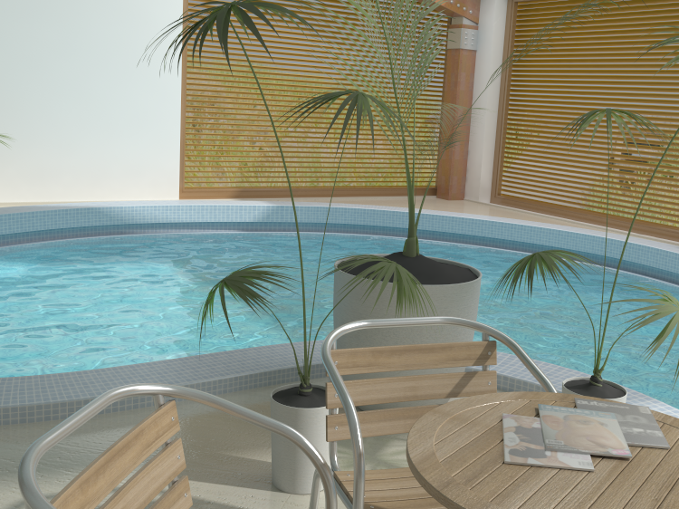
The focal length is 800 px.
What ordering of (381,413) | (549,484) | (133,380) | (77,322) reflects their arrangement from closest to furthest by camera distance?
(549,484), (381,413), (133,380), (77,322)

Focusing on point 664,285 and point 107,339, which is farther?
point 664,285

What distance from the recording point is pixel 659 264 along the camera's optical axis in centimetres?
806

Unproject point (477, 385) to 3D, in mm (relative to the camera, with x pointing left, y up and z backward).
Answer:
(-417, -395, -2415)

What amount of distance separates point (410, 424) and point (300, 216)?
24.6ft

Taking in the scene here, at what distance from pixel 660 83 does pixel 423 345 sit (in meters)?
8.27

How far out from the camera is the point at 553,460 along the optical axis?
4.93ft

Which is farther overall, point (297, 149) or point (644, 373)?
point (297, 149)

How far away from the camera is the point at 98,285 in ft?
22.0

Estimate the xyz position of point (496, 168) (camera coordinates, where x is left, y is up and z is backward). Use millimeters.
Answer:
(-2300, 1266, -11638)

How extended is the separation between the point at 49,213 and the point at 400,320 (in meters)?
6.75

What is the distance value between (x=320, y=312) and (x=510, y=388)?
2.51m

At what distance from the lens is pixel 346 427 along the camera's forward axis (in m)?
2.28

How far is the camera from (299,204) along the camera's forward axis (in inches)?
387

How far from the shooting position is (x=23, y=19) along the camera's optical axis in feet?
28.7

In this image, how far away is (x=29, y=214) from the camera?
817 cm

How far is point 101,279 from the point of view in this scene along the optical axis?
272 inches

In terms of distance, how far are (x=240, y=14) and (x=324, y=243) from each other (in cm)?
684

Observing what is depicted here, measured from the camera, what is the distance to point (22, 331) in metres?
5.39

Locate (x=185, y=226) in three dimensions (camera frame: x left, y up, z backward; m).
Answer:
(1.79, 0.32, -9.40)

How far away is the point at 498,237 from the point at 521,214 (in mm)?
1503

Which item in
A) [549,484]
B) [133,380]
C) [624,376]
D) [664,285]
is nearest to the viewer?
[549,484]

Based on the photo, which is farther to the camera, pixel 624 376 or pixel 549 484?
pixel 624 376
